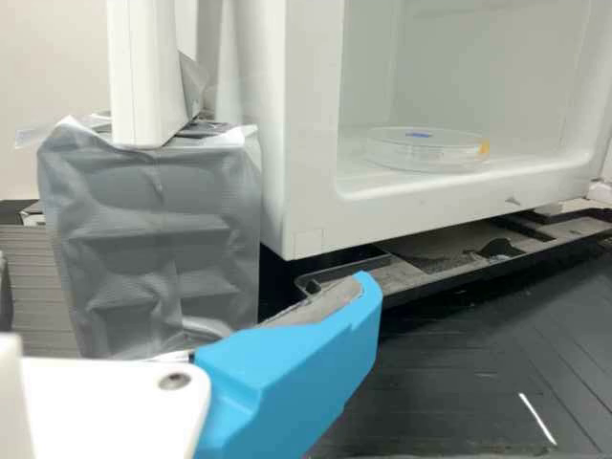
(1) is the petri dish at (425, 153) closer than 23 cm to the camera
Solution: No
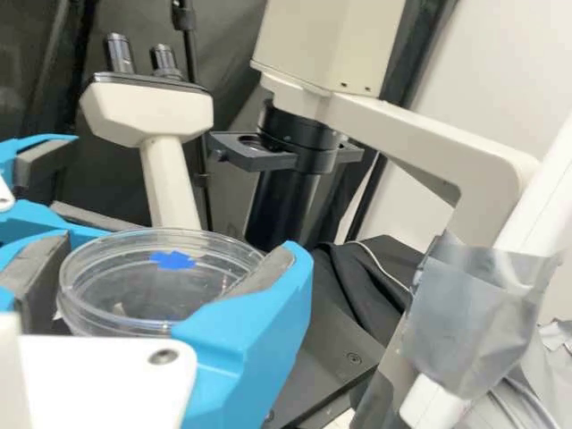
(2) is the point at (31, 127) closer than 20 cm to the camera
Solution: No
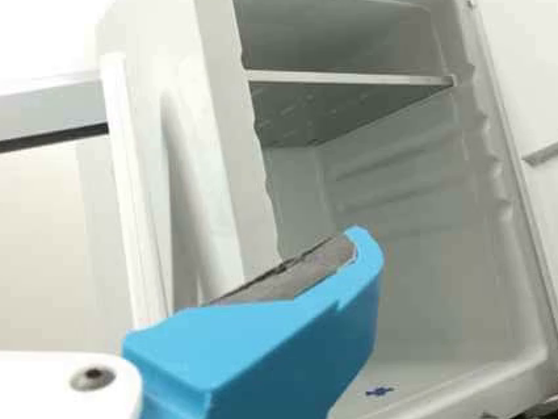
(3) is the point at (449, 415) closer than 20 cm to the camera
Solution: No
